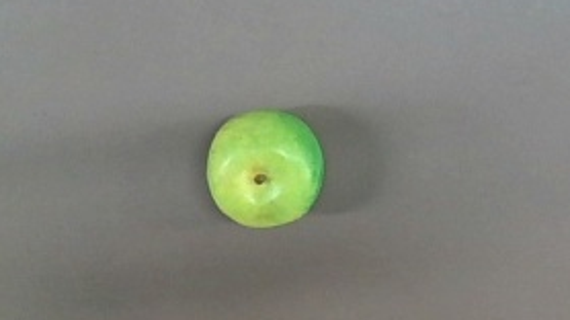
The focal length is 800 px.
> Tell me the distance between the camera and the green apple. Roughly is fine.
approximately 53 cm
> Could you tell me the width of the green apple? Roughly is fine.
approximately 8 cm
